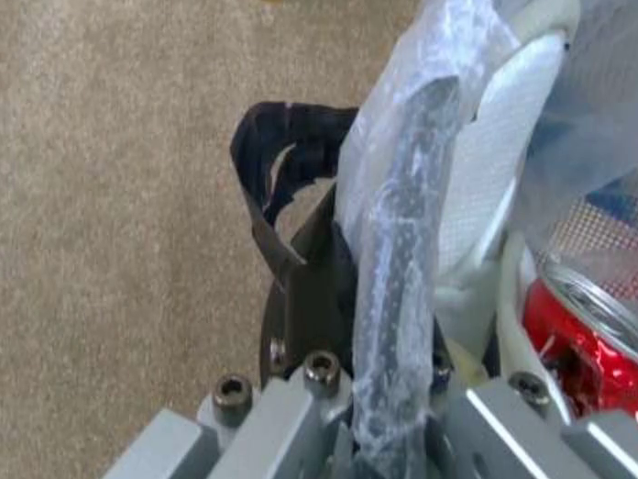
[request] Please report the distance between the lens and the spot at pixel (422,72).
[reply] 11.6 centimeters
[request] Please report the distance between the lens and the spot at pixel (427,58).
[reply] 11.6 centimeters
[request] Please report the distance between the lens and the spot at pixel (324,358).
[reply] 10.7 centimeters
[request] Please report the distance between the lens and the spot at pixel (409,335).
[reply] 10.1 centimeters
